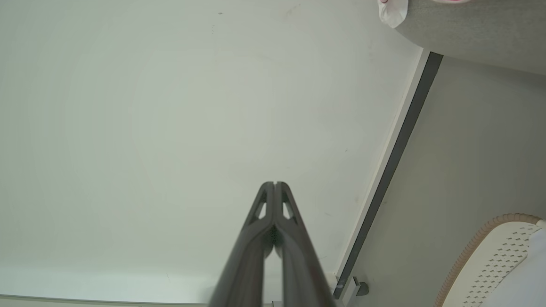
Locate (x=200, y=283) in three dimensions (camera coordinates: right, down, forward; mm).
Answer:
(-344, 616, 1048)

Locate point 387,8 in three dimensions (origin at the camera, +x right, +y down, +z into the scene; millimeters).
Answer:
(138, -175, 284)

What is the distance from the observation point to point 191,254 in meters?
0.949

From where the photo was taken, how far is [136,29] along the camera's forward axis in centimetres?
57.4

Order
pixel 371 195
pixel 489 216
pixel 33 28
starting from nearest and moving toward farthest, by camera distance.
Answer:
pixel 489 216 → pixel 33 28 → pixel 371 195

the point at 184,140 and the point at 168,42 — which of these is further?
the point at 184,140

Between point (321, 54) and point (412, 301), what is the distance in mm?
756

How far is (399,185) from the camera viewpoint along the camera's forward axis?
2.498 feet

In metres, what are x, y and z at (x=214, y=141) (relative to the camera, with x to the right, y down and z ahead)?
(-0.179, -0.038, 0.717)

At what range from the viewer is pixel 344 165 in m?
0.774

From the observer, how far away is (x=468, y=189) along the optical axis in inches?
20.01

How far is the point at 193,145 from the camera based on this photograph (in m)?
0.721

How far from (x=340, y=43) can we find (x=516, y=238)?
0.540 meters

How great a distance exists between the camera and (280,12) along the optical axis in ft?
1.864

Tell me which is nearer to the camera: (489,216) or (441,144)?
(489,216)

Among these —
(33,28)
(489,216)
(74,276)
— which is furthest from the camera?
(74,276)

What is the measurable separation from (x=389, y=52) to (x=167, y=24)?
0.561 m

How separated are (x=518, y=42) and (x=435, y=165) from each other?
20.22 inches

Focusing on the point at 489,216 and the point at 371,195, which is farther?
the point at 371,195

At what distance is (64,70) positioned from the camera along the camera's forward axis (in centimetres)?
60.7

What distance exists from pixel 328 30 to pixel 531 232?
567mm

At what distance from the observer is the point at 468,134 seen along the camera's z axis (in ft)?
1.733

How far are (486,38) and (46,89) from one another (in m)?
0.916
